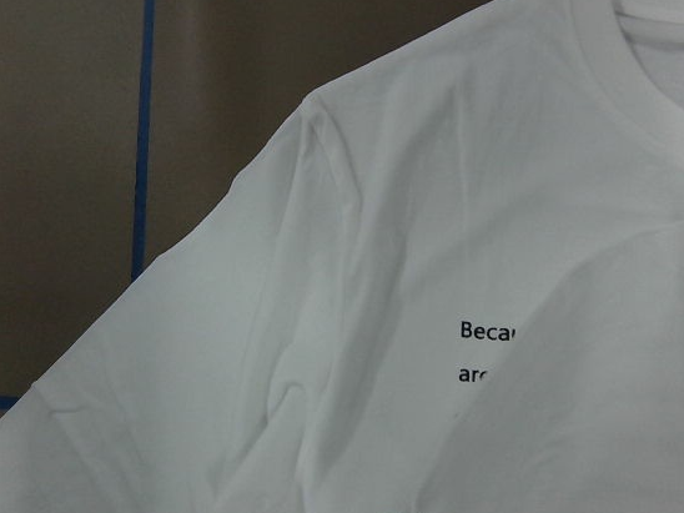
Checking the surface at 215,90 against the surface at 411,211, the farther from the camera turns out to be the surface at 215,90.
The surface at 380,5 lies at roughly 34.8 centimetres from the camera.
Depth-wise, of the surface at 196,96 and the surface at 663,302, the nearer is the surface at 663,302.
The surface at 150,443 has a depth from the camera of 38.1 centimetres.
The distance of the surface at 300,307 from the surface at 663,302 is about 19.4 centimetres.
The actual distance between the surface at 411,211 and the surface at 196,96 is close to 17.5 centimetres.
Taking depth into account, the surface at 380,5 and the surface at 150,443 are 31.3 centimetres apart.
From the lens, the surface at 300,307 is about 34.8 centimetres away.
